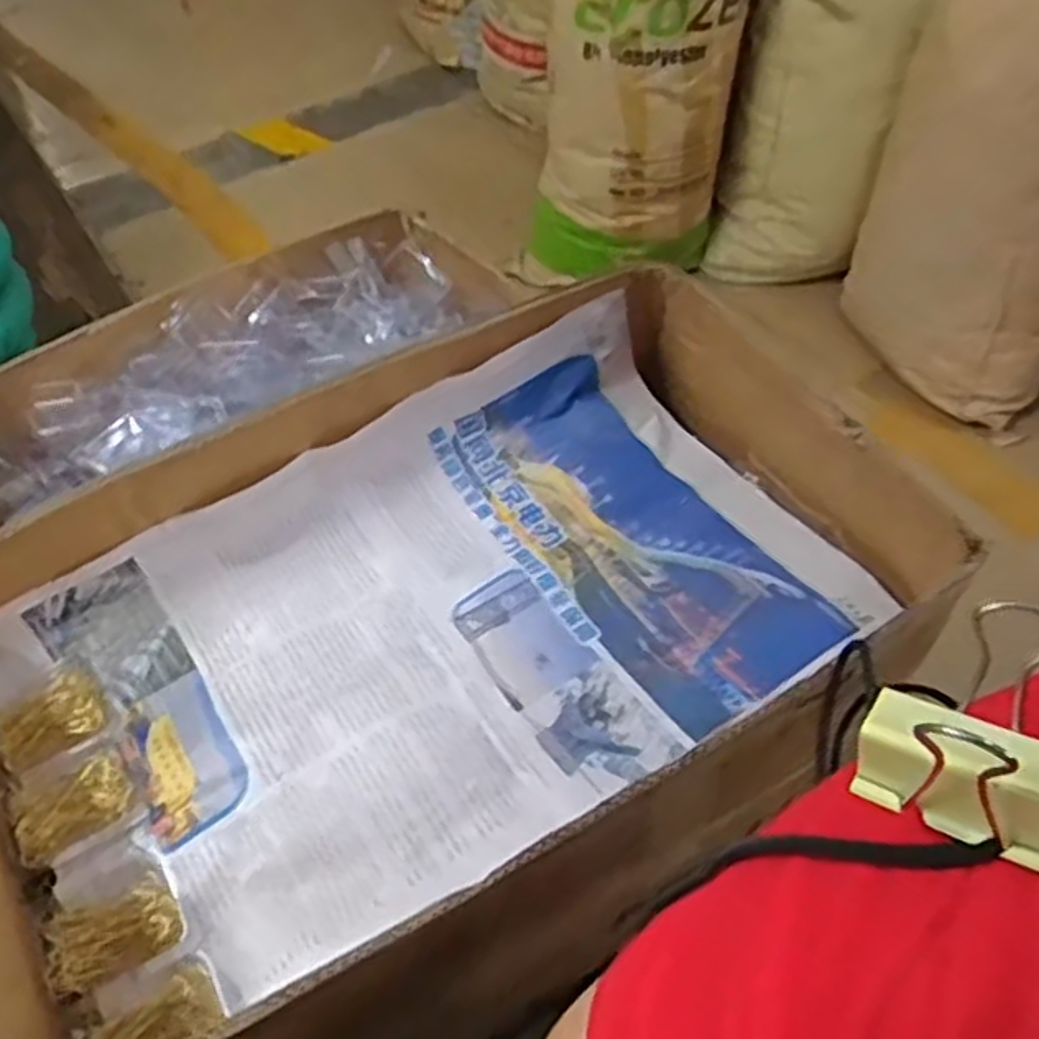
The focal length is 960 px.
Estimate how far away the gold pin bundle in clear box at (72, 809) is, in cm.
58.3
